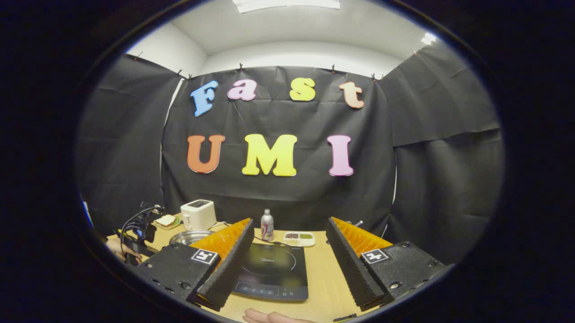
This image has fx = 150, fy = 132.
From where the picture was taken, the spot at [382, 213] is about 0.86 metres away.
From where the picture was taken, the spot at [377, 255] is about 0.06 metres away.
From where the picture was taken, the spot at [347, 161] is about 0.92 metres away.
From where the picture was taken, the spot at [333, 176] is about 0.92 metres away.
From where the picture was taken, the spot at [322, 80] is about 1.03 metres away.
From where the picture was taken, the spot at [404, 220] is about 0.68 metres away.
